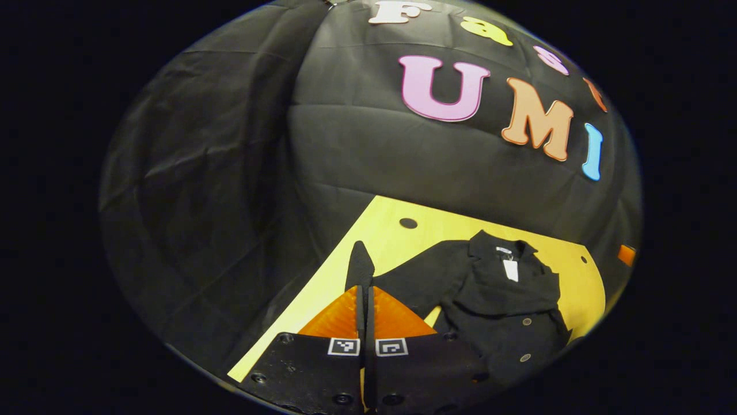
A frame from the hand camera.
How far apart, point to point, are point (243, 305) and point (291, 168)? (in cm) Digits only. 67.6
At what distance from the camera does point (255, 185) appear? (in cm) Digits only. 52.3
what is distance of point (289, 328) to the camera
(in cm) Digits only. 19.9
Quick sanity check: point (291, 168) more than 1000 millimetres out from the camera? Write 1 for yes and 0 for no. 0
